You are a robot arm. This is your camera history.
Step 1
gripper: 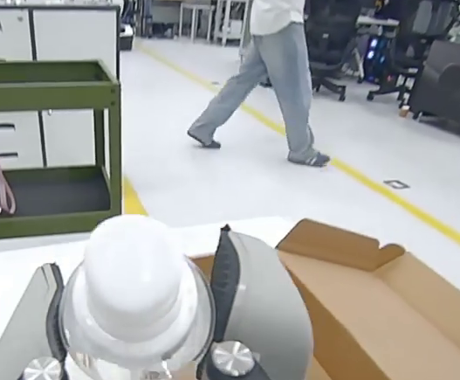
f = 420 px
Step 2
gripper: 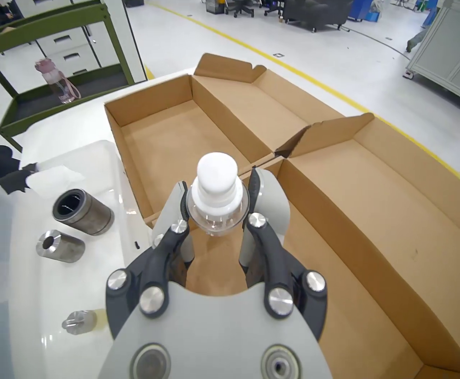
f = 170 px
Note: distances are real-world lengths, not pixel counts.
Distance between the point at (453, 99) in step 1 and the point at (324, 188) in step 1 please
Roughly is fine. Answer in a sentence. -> A string stretched from the point at (453, 99) in step 1 to the point at (324, 188) in step 1 would measure 5 ft.
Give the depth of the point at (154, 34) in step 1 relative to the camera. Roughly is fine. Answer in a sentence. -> The camera is separated from the point at (154, 34) in step 1 by 20 ft.
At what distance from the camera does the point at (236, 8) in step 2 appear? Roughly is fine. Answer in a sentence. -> Measured from the camera, the point at (236, 8) in step 2 is 10 ft away.
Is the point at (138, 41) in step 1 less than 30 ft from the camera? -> Yes.
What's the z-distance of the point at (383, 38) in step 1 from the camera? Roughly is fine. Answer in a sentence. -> Measured from the camera, the point at (383, 38) in step 1 is 14 ft away.
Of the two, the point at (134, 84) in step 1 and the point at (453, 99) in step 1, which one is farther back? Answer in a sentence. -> Comparing the point at (453, 99) in step 1 and the point at (134, 84) in step 1, the more distant object is the point at (134, 84) in step 1.
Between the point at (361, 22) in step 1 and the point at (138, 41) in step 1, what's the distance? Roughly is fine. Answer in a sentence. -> Between the point at (361, 22) in step 1 and the point at (138, 41) in step 1, the distance is 10 ft.
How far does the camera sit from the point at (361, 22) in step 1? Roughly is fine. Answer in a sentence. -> The camera is separated from the point at (361, 22) in step 1 by 14 ft.
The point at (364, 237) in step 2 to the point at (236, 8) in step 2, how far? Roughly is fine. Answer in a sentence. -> Going straight from the point at (364, 237) in step 2 to the point at (236, 8) in step 2 covers 14 ft.
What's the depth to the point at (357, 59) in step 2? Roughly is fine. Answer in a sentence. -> Looking through the camera, the point at (357, 59) in step 2 is about 6 ft away.
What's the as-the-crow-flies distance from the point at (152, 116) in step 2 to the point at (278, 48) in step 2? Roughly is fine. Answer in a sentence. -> Going straight from the point at (152, 116) in step 2 to the point at (278, 48) in step 2 covers 8 ft.
